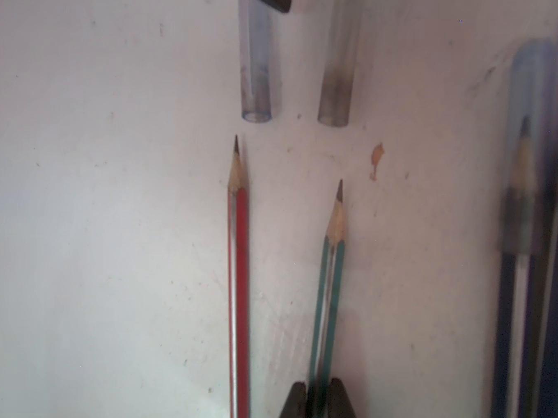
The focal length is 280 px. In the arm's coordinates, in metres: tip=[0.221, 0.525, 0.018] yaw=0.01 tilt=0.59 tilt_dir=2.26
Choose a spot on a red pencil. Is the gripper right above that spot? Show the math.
Red pencil: at (239, 291)
Spot straight below the gripper: (321, 395)
Gap right in the picture ≈ -0.036 m
Gap up in the picture ≈ 0.030 m
Picture right, in the arm's axes = (cos(yaw), sin(yaw)) = (cos(0.01), sin(0.01)) = (1.000, 0.010)
Picture up, in the arm's axes = (-sin(yaw), cos(yaw)) = (-0.010, 1.000)
Move = gap right · picture right + gap up · picture up = -0.036 · (1.000, 0.010) + 0.030 · (-0.010, 1.000) = (-0.036, 0.030) m
Goal = tip + move = (0.221, 0.525) + (-0.036, 0.030) = (0.185, 0.555) m
Distance to move = √((-0.036)² + 0.030²) = 0.047 m
Lined up (within 0.02 m)? 0.047 ≥ 0.02, so no
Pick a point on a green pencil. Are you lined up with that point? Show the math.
Green pencil: at (333, 270)
Spot straight below the gripper: (321, 395)
Gap right in the picture ≈ 0.002 m
Gap up in the picture ≈ 0.040 m
Picture right, in the arm's axes = (cos(yaw), sin(yaw)) = (cos(0.01), sin(0.01)) = (1.000, 0.010)
Picture up, in the arm's axes = (-sin(yaw), cos(yaw)) = (-0.010, 1.000)
Move = gap right · picture right + gap up · picture up = 0.002 · (1.000, 0.010) + 0.040 · (-0.010, 1.000) = (0.002, 0.040) m
Goal = tip + move = (0.221, 0.525) + (0.002, 0.040) = (0.223, 0.565) m
Distance to move = √(0.002² + 0.040²) = 0.040 m
Lined up (within 0.02 m)? 0.040 ≥ 0.02, so no
